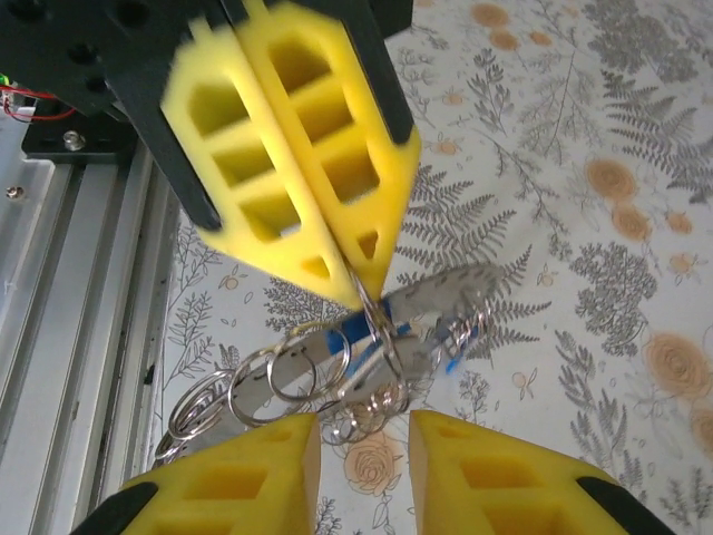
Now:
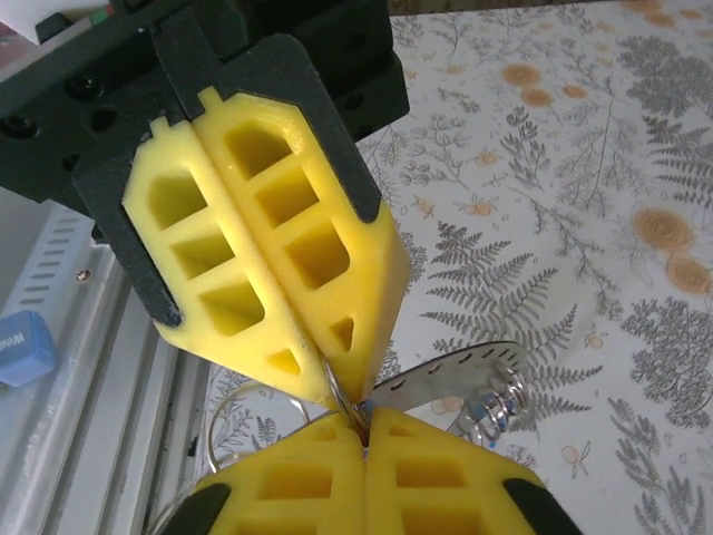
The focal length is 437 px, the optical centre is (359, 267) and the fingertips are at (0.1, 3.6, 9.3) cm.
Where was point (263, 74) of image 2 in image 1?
out of view
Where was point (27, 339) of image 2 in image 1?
out of view
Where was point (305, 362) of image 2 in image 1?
[335, 268]
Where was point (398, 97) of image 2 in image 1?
[404, 9]
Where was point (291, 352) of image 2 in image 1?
[322, 259]
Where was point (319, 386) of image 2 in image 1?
[345, 289]
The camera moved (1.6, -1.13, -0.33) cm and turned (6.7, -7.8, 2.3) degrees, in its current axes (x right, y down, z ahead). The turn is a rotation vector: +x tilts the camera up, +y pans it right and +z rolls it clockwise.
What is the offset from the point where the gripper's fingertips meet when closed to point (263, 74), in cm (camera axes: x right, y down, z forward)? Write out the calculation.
Same point in image 1: out of view, so can't triangulate
Estimated depth ≈ 8.3 cm
Right of the camera = (x - centre x) × depth / focal length = (263 - 359) × 8.3 / 437 = -1.8 cm
Down from the camera = (y - centre y) × depth / focal length = (74 - 267) × 8.3 / 437 = -3.7 cm
From the fingertips = (right, down, depth) - fingertips = (-1.8, -3.7, 8.3) - (0.1, 3.6, 9.3) = (-1.9, -7.3, -1.0) cm
Is that point where the fingertips would close? no
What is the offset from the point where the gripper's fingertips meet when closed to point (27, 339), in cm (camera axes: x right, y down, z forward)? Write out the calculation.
Same point in image 1: out of view, so can't triangulate
Estimated depth ≈ 25.9 cm
Right of the camera ≈ -20.0 cm
Down from the camera ≈ 4.3 cm
From the fingertips = (right, down, depth) - fingertips = (-20.0, 4.3, 25.9) - (0.1, 3.6, 9.3) = (-20.1, 0.7, 16.6) cm
Is that point where the fingertips would close? no
